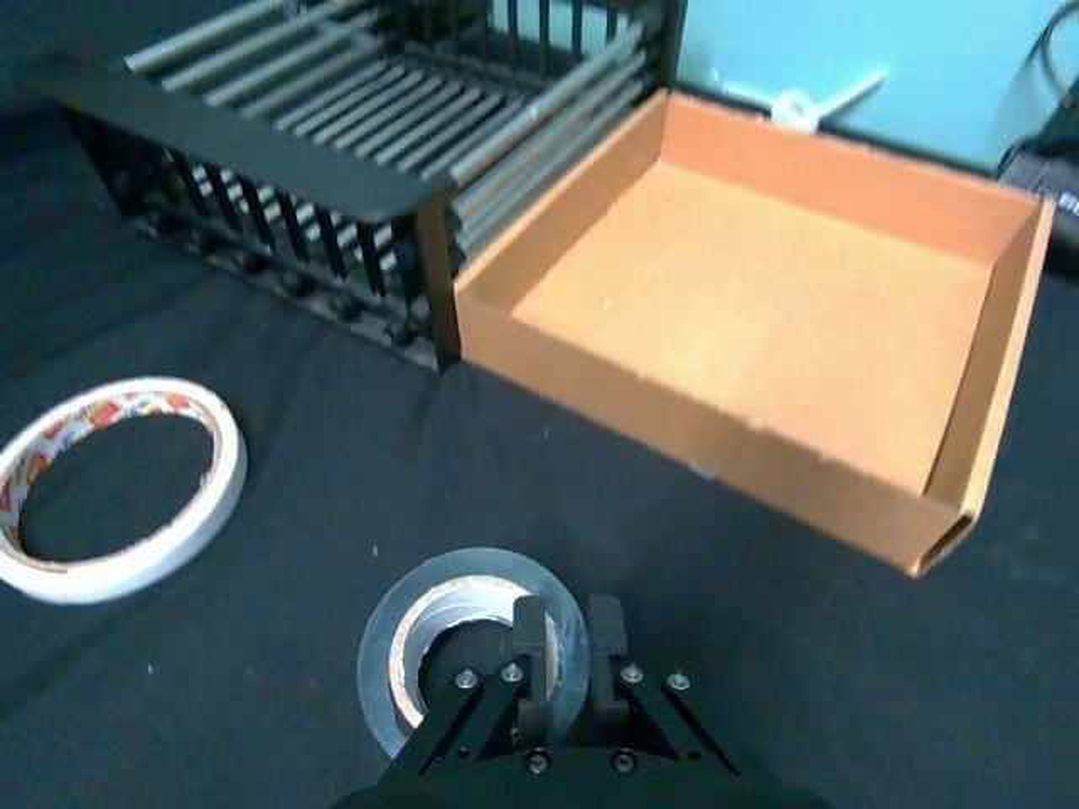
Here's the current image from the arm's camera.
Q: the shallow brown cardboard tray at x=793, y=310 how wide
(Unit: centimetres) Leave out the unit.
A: 20.2
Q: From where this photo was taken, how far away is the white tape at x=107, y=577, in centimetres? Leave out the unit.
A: 22.0
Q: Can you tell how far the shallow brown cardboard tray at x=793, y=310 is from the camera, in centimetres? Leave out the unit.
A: 31.2
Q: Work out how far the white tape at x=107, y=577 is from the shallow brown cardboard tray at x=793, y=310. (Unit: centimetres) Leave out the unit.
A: 29.8
